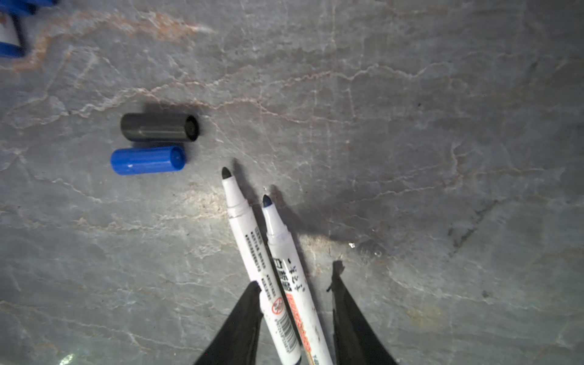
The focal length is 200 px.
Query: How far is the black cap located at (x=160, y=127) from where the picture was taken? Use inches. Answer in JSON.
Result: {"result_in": 3.9}
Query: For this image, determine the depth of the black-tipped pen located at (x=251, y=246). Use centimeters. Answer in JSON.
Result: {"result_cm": 11.0}
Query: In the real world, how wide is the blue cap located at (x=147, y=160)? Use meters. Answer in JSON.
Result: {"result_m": 0.012}
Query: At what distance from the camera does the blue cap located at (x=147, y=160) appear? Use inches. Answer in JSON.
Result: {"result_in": 4.1}
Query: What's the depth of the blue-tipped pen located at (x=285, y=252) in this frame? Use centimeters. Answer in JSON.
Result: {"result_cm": 10.8}
